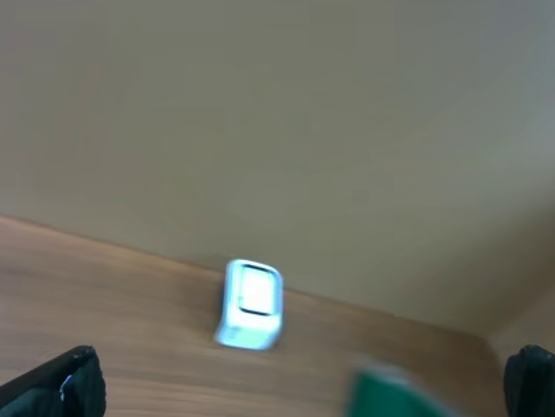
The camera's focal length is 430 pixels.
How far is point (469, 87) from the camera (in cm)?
61.5
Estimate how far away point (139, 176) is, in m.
0.633
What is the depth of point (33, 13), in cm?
47.4
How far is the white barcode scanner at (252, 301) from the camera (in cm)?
69.0
